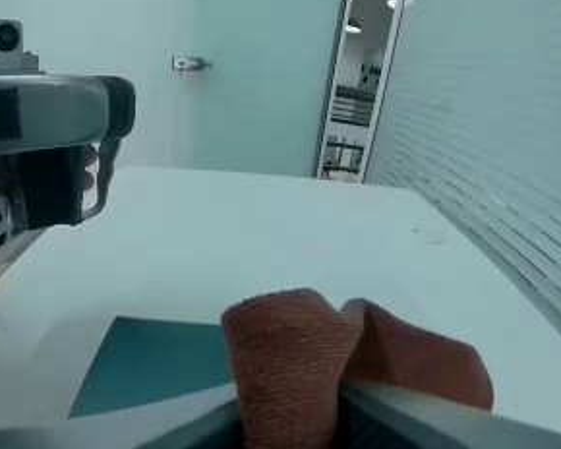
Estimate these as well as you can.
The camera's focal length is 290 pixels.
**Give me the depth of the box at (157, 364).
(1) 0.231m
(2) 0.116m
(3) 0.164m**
2

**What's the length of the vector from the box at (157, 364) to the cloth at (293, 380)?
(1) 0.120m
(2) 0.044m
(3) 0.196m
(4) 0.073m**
4

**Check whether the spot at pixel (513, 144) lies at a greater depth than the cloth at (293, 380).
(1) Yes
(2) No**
1

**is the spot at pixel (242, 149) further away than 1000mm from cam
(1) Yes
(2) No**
1

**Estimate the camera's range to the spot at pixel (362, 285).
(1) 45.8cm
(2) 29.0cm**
2

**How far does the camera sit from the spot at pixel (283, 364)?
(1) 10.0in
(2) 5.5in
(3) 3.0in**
3

